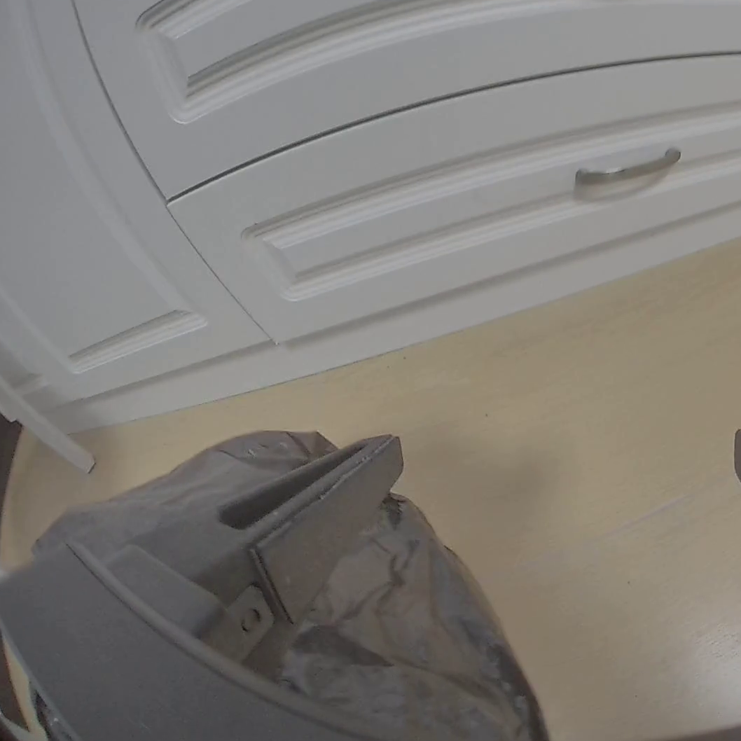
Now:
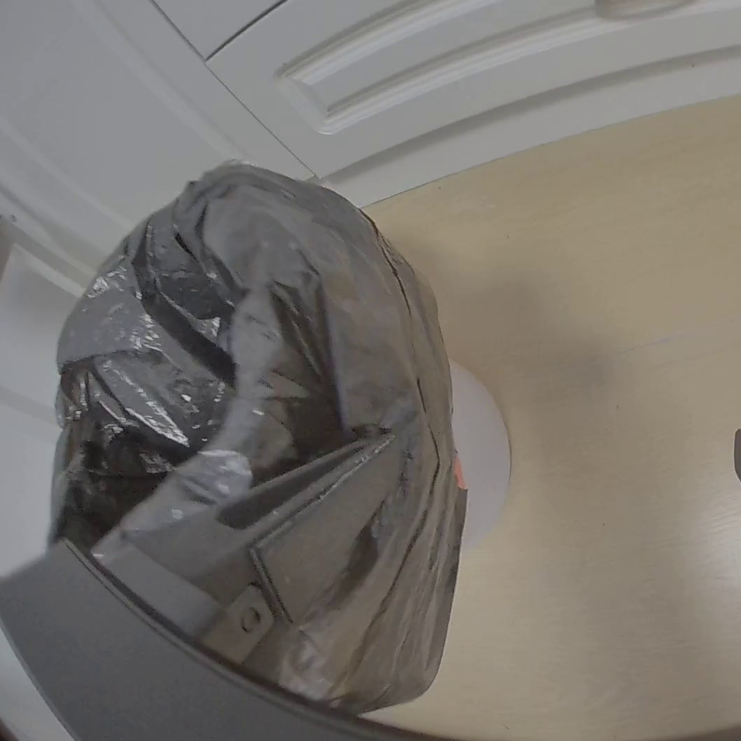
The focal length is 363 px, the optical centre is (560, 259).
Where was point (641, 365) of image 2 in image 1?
[645, 536]
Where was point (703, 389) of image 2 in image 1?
[708, 547]
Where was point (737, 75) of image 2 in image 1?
[689, 239]
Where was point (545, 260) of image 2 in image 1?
[530, 438]
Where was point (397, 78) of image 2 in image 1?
[375, 252]
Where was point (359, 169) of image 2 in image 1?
[322, 335]
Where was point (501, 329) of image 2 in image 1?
[493, 514]
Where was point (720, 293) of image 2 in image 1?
[707, 452]
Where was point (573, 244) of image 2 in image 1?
[556, 419]
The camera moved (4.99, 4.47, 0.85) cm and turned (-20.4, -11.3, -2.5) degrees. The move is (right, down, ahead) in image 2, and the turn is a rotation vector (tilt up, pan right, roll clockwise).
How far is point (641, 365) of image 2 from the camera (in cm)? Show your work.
Match in image 1: (645, 536)
Lens distortion: too large to triangulate
Depth ≈ 28.5 cm
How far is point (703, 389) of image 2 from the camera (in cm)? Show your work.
Match in image 1: (708, 547)
Lens distortion: too large to triangulate
Depth ≈ 26.4 cm
